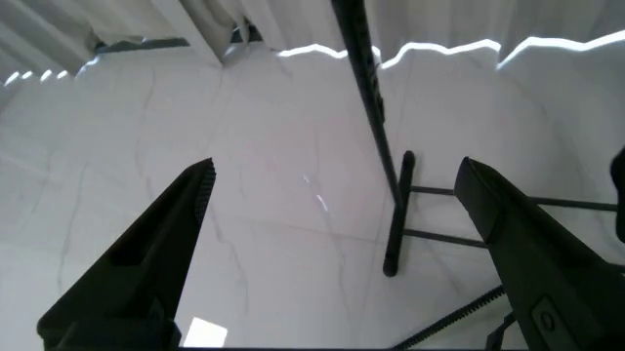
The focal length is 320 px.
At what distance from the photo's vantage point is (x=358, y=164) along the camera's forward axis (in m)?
1.12

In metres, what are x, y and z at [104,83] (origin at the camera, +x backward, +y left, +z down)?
(-1.833, 1.196, -0.556)

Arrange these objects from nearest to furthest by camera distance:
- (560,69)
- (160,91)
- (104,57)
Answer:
(560,69), (160,91), (104,57)

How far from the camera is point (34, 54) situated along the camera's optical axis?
191.3 cm

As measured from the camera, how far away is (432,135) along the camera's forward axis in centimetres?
109.0

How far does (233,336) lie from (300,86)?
3.236 ft

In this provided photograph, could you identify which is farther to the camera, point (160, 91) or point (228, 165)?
point (160, 91)

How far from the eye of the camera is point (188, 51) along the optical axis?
67.41 inches

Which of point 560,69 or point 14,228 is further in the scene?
point 14,228

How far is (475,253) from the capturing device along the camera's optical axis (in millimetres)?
890

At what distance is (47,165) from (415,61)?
1.89 m

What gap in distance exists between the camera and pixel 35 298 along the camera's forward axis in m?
1.26

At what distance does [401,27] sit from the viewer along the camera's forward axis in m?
1.23

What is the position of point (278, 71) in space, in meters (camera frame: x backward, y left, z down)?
(-1.441, 0.141, -0.485)

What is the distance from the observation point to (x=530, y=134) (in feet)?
3.24

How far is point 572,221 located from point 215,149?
48.84 inches

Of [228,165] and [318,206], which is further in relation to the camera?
[228,165]

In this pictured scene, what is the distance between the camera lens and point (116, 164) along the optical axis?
4.905ft

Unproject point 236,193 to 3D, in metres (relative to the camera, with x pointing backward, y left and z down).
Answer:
(-1.214, 0.278, 0.059)

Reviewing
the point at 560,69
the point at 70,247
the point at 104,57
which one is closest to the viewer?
the point at 560,69

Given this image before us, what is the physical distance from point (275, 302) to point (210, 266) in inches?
11.06

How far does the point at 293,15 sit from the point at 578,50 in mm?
1050

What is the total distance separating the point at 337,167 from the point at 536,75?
74.7 cm
